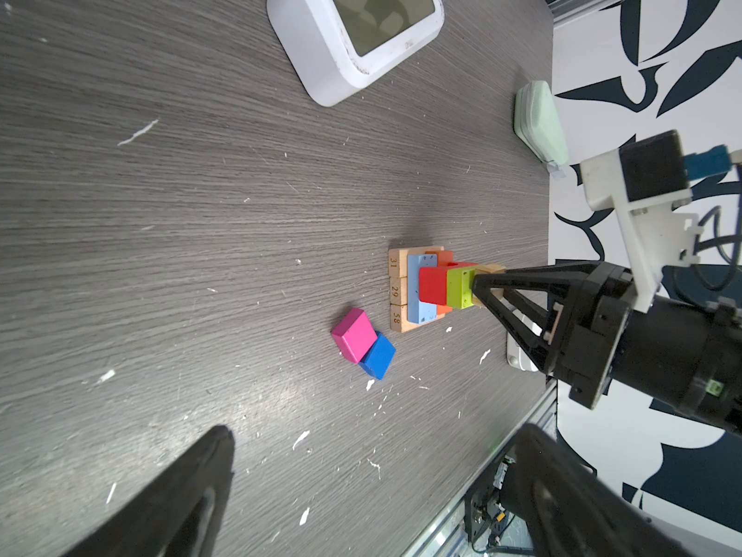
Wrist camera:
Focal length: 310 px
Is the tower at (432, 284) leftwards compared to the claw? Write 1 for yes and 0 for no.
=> 0
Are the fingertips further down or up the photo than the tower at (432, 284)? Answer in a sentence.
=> In the photo, the fingertips appear further down.
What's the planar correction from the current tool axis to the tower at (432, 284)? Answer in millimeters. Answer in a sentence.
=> To center the tower at (432, 284) on the tool axis, the gripper moves 60 mm right and 52 mm down.
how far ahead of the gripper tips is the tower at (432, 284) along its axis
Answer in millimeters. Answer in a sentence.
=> The gripper's remaining advance to be level with the tower at (432, 284) is 181 mm.
